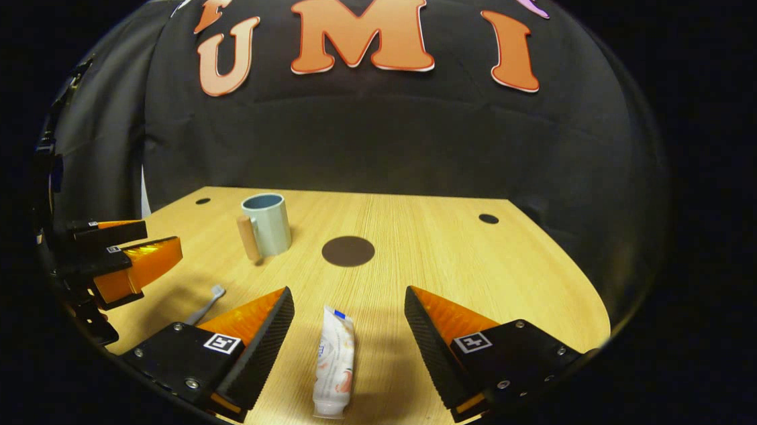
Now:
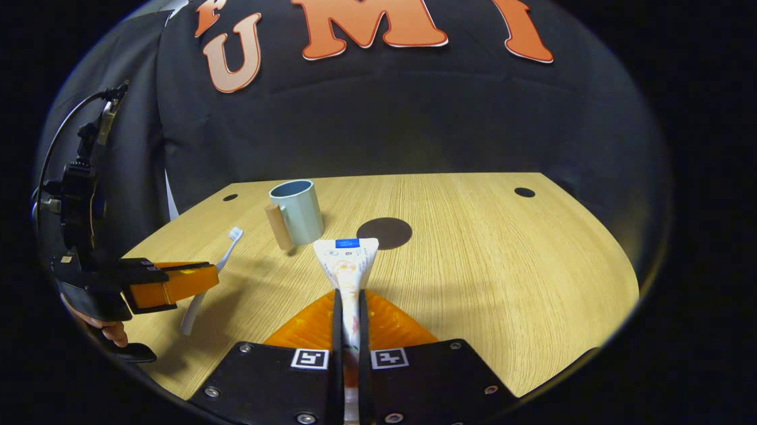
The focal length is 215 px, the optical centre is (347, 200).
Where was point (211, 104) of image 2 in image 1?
[195, 105]
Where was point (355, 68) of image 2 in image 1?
[339, 86]
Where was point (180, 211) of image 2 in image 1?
[152, 209]
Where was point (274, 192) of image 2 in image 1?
[246, 204]
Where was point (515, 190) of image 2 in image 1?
[480, 216]
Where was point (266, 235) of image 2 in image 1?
[235, 243]
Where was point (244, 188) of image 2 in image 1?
[217, 193]
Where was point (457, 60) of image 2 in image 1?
[439, 86]
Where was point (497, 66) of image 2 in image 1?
[478, 94]
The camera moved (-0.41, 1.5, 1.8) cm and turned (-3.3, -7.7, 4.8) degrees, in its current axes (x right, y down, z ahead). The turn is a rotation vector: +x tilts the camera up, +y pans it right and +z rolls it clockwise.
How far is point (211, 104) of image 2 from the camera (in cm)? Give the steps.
Match in image 1: (195, 105)
Lens distortion: too large to triangulate
Depth ≈ 58.1 cm
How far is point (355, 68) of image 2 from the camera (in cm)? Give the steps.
Match in image 1: (339, 86)
Lens distortion: too large to triangulate
Depth ≈ 42.2 cm
